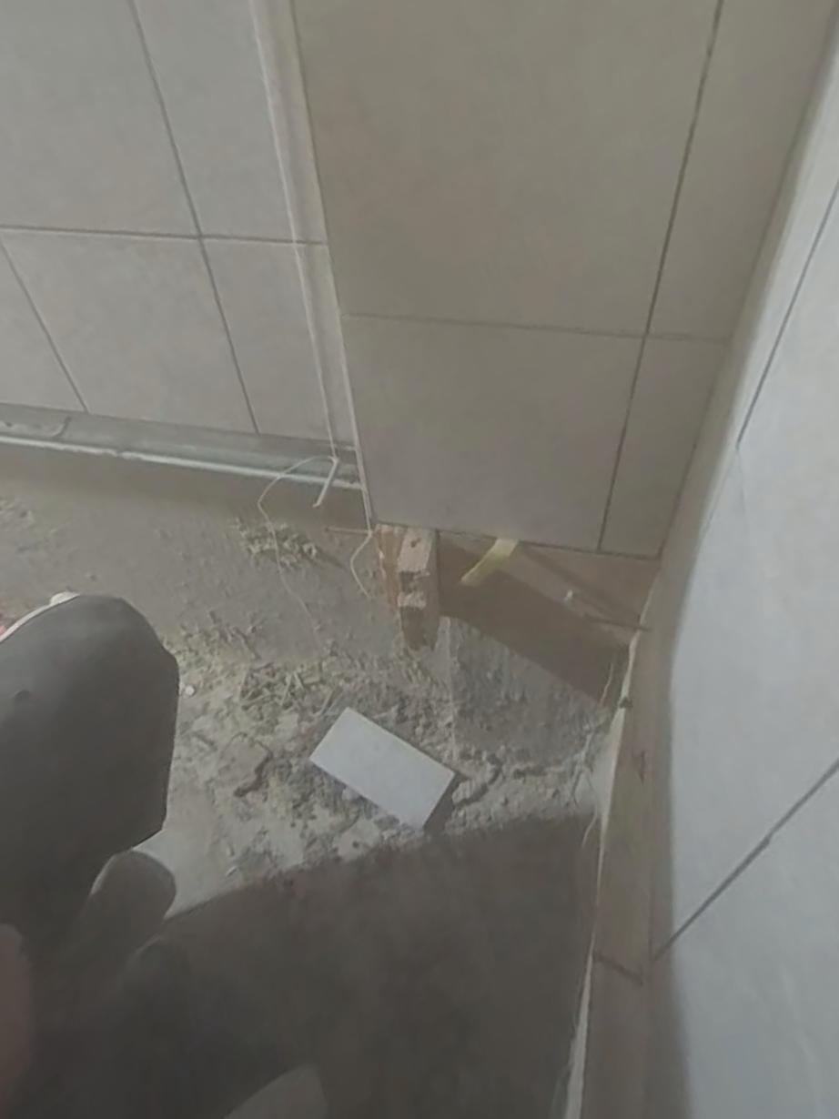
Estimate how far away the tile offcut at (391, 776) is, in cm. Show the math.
Edges: (327, 732), (439, 804)
Actual size ~ 14.2 cm
Size in pixels = sqrt((439 - 327)**2 + (804 - 732)**2) = 133 px
Focal length ~ 670 px
Distance = focal length * actual size / size in pixels = 670 * 14.2 / 133 = 71.5 cm
